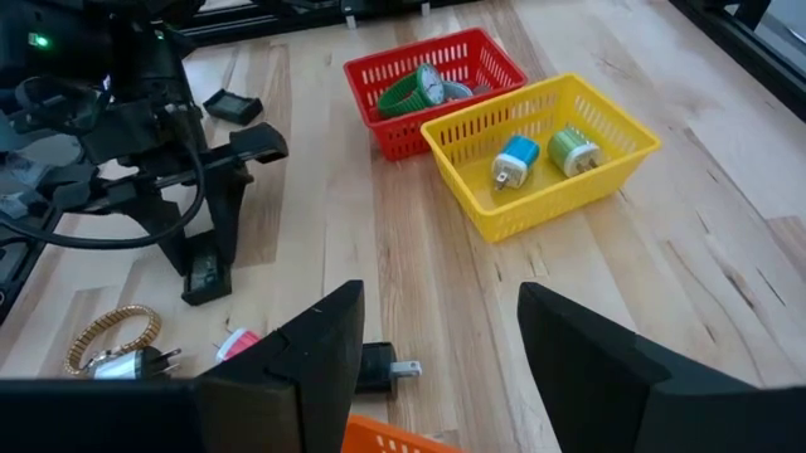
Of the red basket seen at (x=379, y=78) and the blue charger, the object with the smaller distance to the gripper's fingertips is the blue charger.
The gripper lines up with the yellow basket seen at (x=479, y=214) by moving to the right.
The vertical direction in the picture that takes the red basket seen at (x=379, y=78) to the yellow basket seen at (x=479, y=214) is down.
